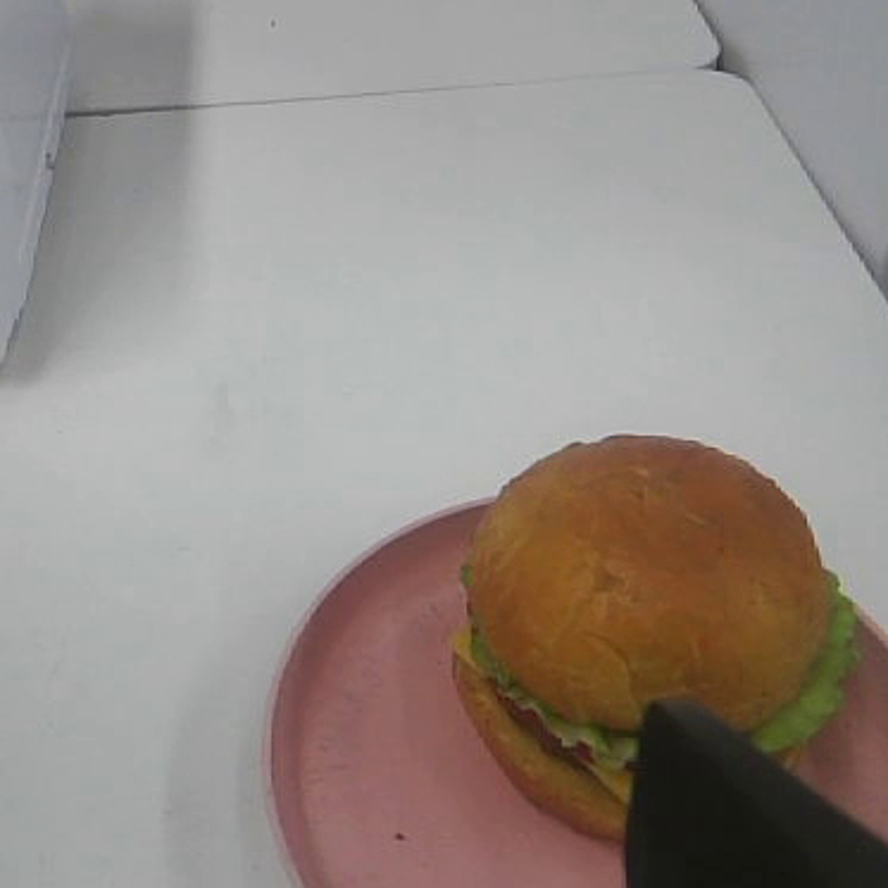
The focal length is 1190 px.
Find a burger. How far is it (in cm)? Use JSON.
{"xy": [641, 570], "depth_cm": 32.3}
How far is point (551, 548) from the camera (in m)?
0.335
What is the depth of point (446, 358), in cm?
52.7
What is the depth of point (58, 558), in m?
0.466
